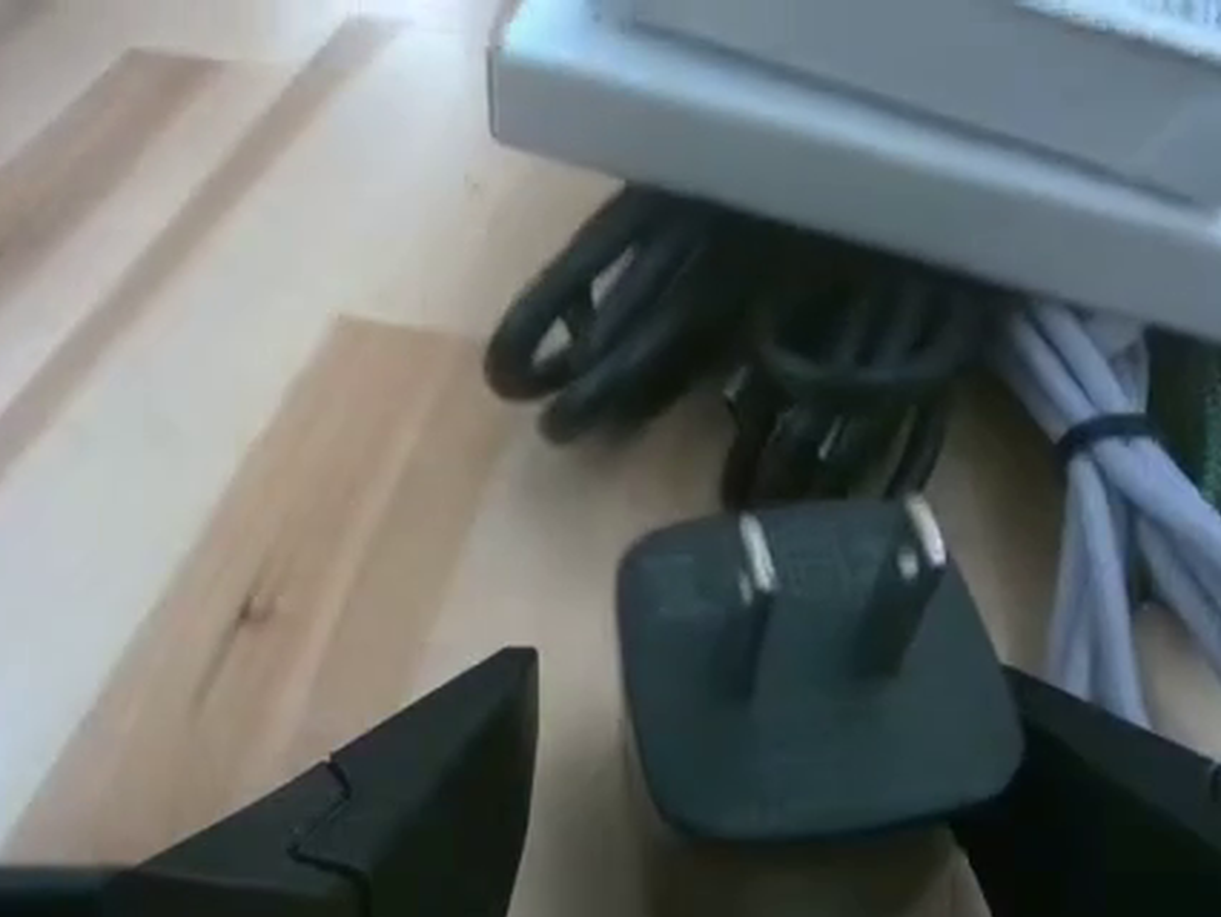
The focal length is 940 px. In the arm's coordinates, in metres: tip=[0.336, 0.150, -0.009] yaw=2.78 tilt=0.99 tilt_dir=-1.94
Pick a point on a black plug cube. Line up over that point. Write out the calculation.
Black plug cube: pixel (824, 714)
Spot straight below the gripper: (742, 677)
Gap right in the picture ≈ 0.003 m
Gap up in the picture ≈ -0.018 m
Picture right, in the arm's axes = (cos(yaw), sin(yaw)) = (cos(2.78), sin(2.78)) = (-0.935, 0.354)
Picture up, in the arm's axes = (-sin(yaw), cos(yaw)) = (-0.354, -0.935)
Move = gap right × picture right + gap up × picture up = 0.003 × (-0.935, 0.354) + (-0.018) × (-0.354, -0.935) = (0.004, 0.018) m
New position = tip + move = (0.336, 0.150) + (0.004, 0.018) = (0.340, 0.168) m
Length of the move = √(0.004² + 0.018²) = 0.018 m
Already lined up (within 0.02 m)? 0.018 < 0.02, so yes
